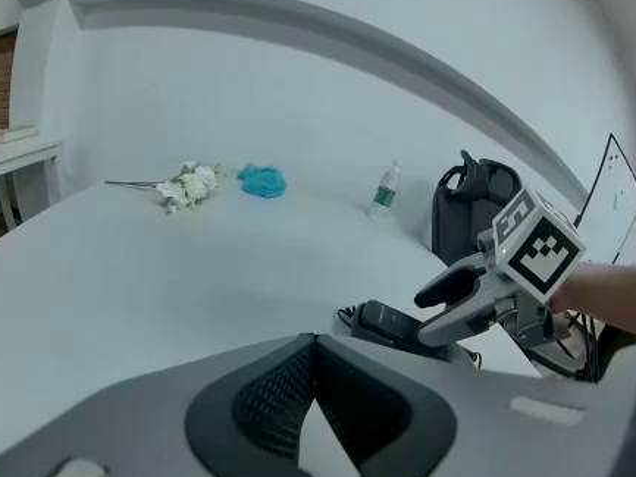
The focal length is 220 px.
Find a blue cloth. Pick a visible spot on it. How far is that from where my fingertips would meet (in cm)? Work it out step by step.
Where the fingertips would meet: pixel (327, 333), depth ≈ 11.0 cm
Blue cloth: pixel (260, 179), depth ≈ 71.8 cm
Ahead = object depth - fingertip depth = 71.8 - 11.0 = 60.8 cm
Right of the fingertips ≈ -17.9 cm
Down from the fingertips ≈ -22.8 cm
Total distance = √(ahead² + right² + down²) = √(60.8² + (-17.9)² + (-22.8)²) = 67.4 cm
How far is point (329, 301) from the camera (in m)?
0.344
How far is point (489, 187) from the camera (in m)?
0.874
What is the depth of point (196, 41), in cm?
72.7
